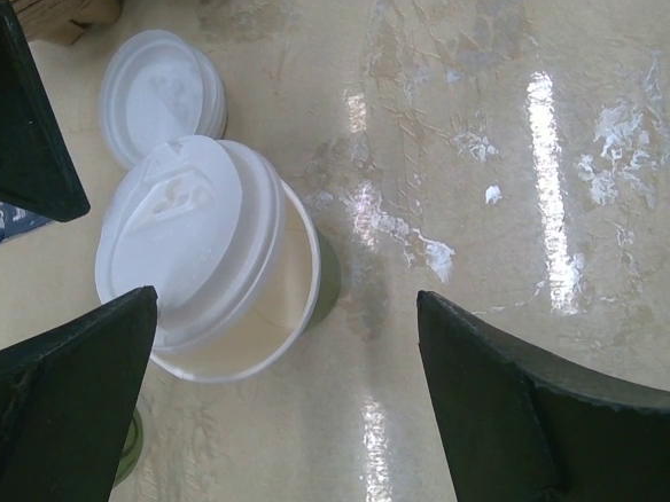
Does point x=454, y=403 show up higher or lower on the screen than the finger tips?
lower
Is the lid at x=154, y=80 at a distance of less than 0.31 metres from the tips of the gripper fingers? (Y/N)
Y
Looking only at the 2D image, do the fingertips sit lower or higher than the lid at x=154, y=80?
lower
